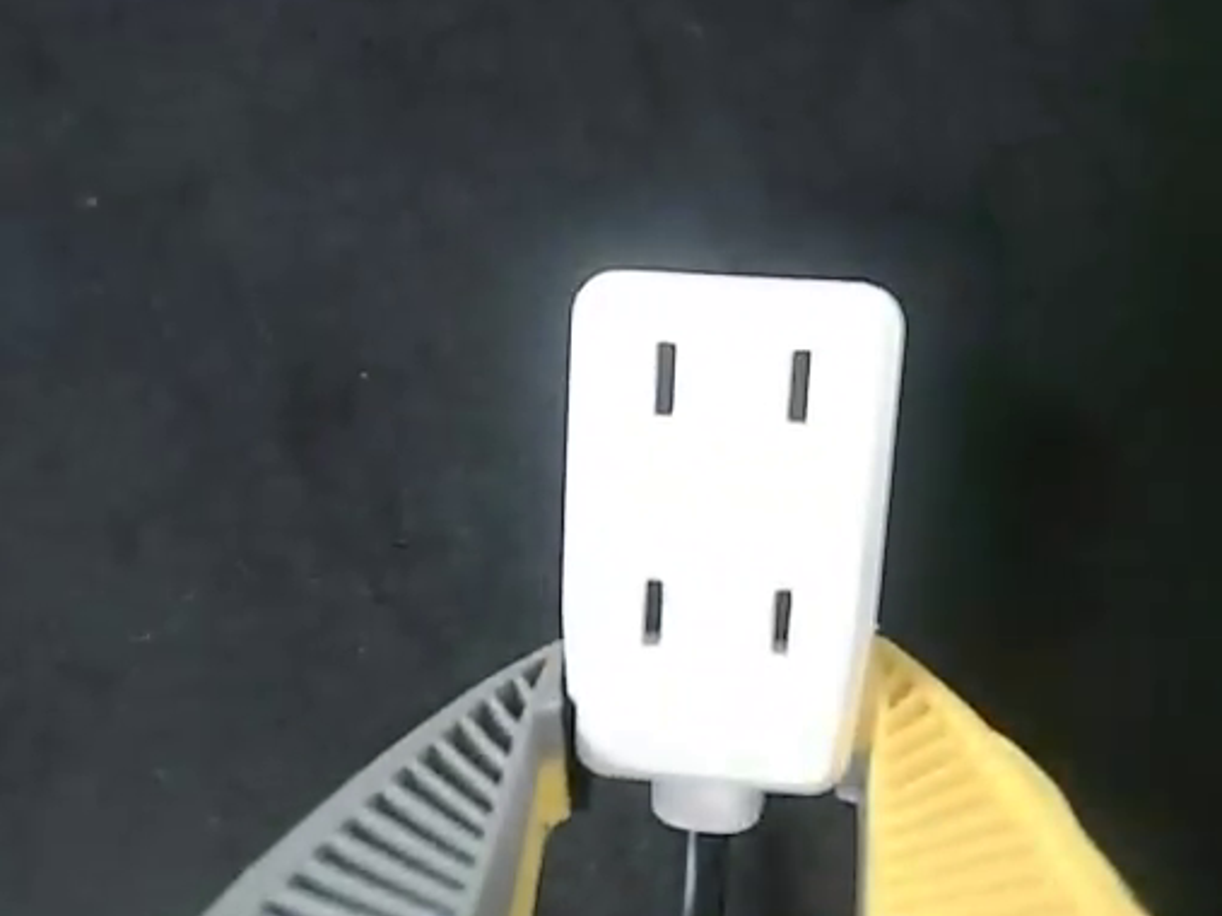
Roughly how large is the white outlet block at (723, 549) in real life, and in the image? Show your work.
Physical span ≈ 4.9 cm
Endpoints: (709, 785), (741, 275)
Apparent span = √((741 - 709)² + (785 - 275)²) = 511 px
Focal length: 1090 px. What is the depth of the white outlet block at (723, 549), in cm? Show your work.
Depth = focal length × physical span / apparent span = 1090 × 4.9 / 511 = 10.5 cm
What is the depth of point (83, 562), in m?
0.159
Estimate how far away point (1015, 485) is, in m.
0.129
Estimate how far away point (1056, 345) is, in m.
0.127
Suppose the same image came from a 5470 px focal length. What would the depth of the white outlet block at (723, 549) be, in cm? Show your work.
Depth = focal length × physical span / apparent span = 5470 × 4.9 / 511 = 52.5 cm
